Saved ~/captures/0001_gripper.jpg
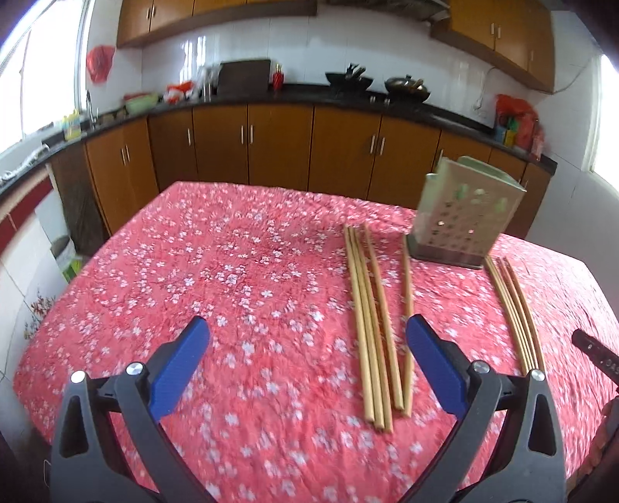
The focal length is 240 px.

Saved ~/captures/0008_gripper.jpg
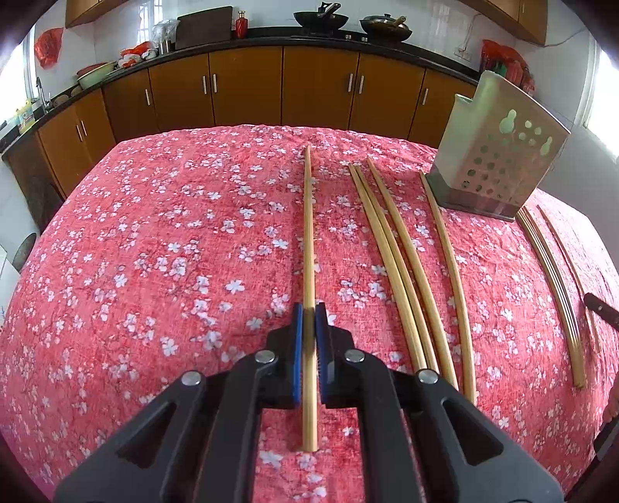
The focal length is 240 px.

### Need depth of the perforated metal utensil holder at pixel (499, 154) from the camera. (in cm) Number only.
15.0

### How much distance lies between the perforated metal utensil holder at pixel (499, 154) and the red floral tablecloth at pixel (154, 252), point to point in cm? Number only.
29.8

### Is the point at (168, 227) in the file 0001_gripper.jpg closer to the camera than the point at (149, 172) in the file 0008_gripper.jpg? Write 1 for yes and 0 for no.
0

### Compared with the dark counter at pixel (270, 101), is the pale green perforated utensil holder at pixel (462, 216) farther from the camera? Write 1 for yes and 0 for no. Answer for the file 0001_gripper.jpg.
0

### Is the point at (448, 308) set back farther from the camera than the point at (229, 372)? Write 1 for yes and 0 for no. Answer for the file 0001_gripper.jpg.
1

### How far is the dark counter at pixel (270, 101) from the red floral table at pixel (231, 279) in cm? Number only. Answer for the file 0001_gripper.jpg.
122.9

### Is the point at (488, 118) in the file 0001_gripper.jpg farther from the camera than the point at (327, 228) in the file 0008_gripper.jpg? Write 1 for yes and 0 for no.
1

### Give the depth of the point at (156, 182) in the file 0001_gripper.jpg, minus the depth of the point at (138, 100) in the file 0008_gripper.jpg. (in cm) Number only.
56.1

